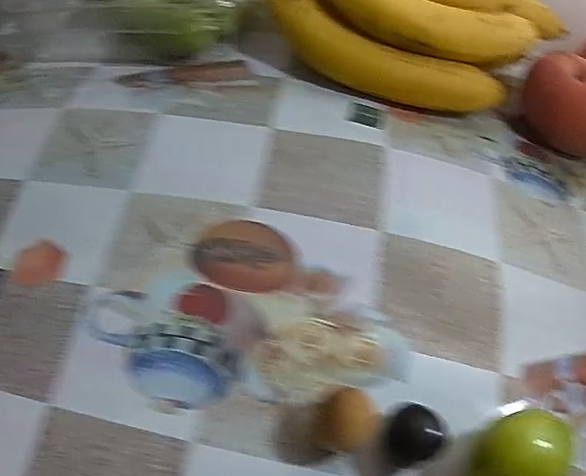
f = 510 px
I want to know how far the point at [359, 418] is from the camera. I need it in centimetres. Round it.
18 centimetres
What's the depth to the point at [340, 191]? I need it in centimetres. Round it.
27 centimetres
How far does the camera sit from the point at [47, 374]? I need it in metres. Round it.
0.20 metres
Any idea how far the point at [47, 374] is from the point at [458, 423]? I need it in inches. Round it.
7 inches
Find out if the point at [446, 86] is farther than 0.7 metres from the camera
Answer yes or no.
No
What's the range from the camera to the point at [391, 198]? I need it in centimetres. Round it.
27 centimetres
